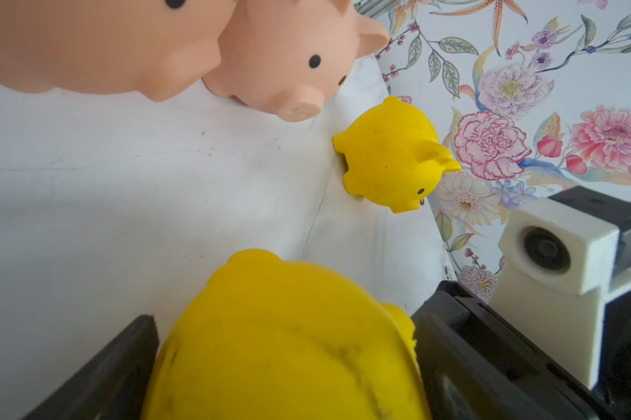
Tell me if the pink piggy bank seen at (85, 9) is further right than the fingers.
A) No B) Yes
A
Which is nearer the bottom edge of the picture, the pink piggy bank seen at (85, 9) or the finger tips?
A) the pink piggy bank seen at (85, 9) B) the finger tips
B
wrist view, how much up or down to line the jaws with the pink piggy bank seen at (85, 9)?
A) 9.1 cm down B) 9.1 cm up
B
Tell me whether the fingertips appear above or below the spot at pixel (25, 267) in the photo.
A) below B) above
A
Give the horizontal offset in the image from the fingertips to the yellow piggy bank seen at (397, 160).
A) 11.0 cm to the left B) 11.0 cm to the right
B
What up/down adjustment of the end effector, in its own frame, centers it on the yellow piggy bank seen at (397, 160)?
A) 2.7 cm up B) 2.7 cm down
B
